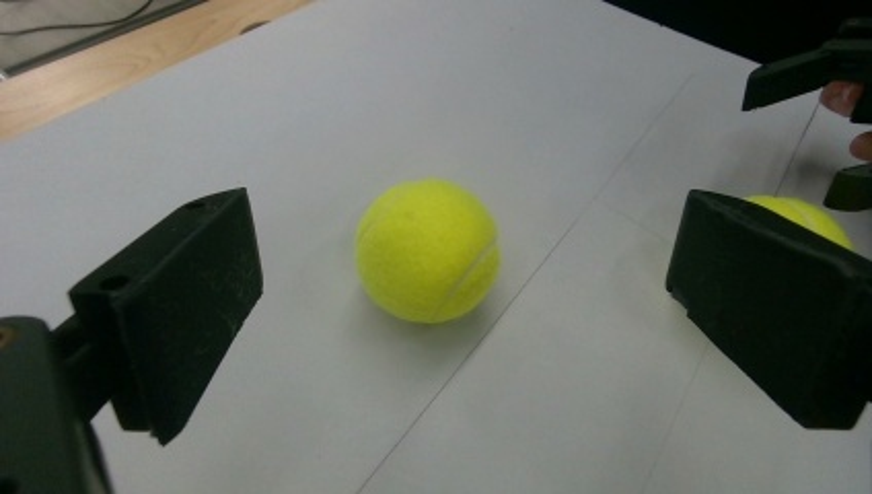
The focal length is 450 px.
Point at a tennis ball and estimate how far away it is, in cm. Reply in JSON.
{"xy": [424, 241], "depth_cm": 17.9}
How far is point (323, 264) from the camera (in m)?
0.24
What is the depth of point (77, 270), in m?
0.22
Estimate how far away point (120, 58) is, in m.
0.36
